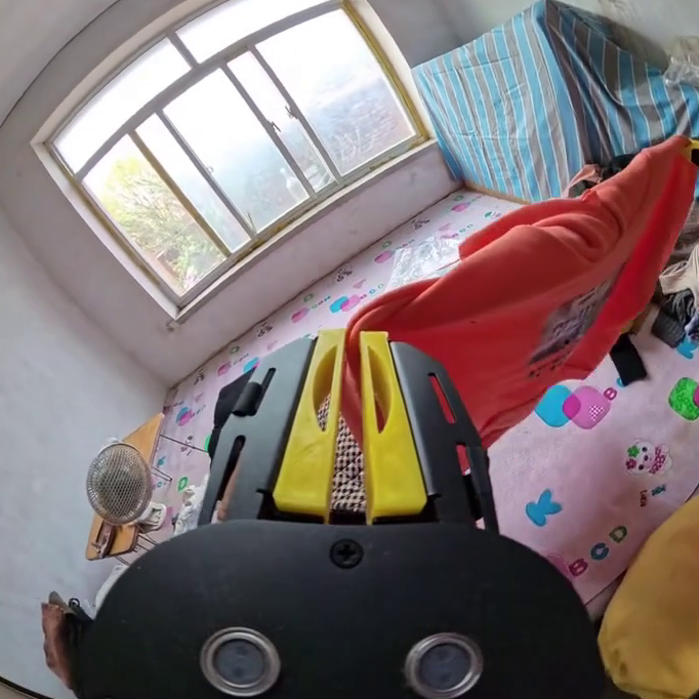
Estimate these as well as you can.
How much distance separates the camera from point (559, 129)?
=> 1.26 m
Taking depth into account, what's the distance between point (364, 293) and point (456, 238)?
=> 0.95 m
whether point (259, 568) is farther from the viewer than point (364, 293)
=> no
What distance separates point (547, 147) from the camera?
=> 1.44 m
